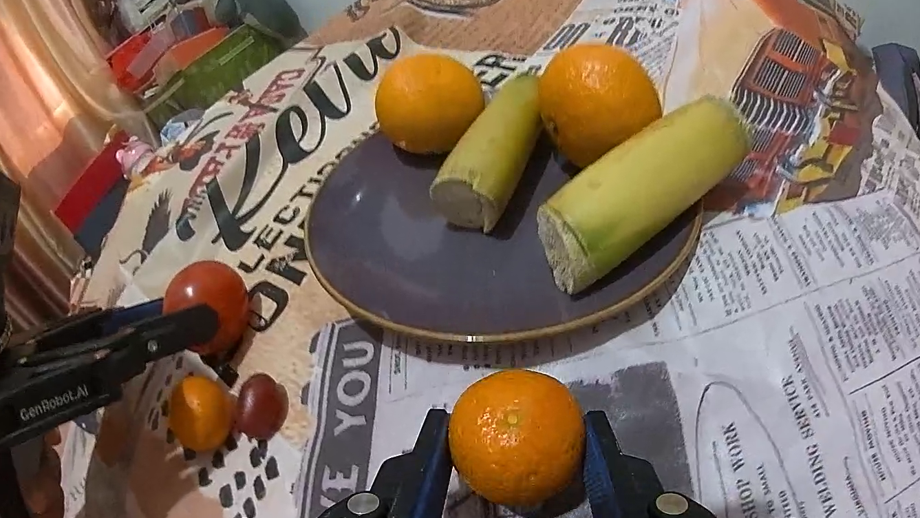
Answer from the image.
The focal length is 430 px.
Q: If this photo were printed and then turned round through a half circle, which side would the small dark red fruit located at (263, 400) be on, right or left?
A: right
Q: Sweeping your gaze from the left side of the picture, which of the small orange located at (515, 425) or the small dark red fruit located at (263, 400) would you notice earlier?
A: the small dark red fruit
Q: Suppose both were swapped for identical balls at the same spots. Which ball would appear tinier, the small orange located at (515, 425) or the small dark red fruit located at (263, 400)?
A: the small dark red fruit
